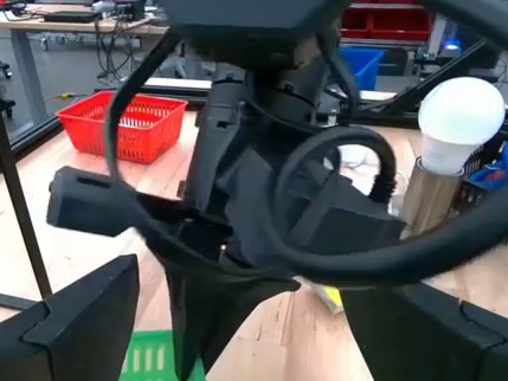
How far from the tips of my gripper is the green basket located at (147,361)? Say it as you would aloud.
Thirteen centimetres

